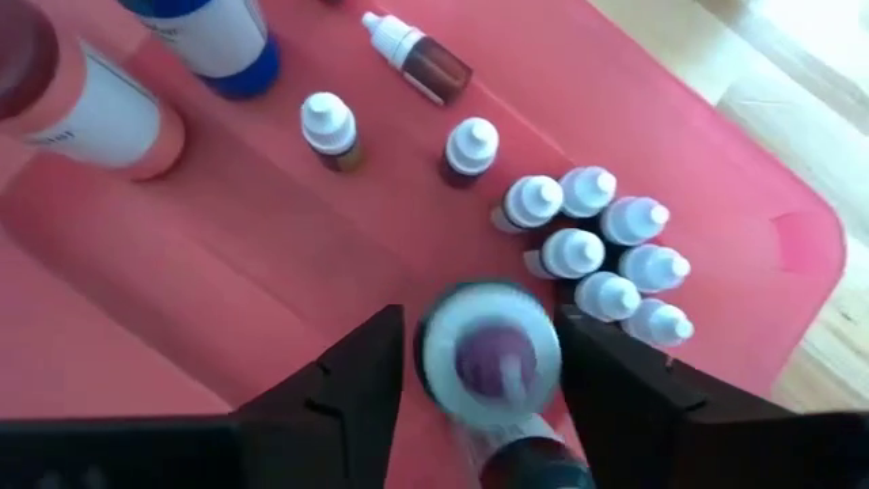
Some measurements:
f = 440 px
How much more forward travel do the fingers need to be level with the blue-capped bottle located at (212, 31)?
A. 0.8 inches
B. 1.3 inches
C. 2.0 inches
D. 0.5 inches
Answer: C
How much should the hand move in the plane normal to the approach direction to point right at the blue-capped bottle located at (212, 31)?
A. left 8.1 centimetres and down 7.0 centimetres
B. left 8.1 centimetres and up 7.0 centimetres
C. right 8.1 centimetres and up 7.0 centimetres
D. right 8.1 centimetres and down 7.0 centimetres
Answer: B
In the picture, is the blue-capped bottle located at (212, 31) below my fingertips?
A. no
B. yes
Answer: A
